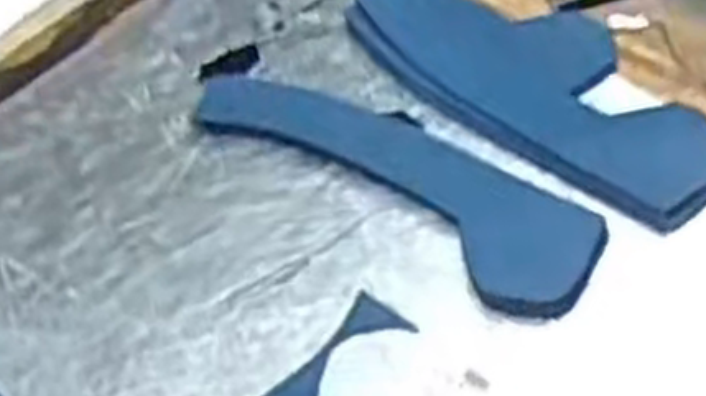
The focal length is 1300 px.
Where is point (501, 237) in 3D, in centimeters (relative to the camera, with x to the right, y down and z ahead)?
(7.3, 2.0, 64.1)

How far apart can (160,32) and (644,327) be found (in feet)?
1.107

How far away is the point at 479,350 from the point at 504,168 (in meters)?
0.109

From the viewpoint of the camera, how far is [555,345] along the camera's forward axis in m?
0.603

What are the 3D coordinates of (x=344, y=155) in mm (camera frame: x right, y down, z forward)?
(-4, -23, 692)

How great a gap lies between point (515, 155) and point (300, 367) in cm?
16.4

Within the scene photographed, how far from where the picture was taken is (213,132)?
71.5 centimetres

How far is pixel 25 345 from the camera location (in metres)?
0.631

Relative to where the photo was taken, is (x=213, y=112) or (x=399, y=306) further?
(x=213, y=112)

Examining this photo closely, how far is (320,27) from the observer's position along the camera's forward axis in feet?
2.508

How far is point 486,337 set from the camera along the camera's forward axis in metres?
0.609

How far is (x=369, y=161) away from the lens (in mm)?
688

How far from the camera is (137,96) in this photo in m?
0.735

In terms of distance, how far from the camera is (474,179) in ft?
2.189

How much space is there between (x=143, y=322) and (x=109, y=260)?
0.047m

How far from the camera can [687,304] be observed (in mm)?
606

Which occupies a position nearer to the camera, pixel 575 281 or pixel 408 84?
pixel 575 281

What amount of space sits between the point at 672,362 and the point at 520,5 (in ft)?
0.949

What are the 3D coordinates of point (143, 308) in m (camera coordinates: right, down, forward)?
(-0.102, 0.054, 0.640)

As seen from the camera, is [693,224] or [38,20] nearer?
[693,224]

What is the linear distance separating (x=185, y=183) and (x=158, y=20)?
0.424 feet
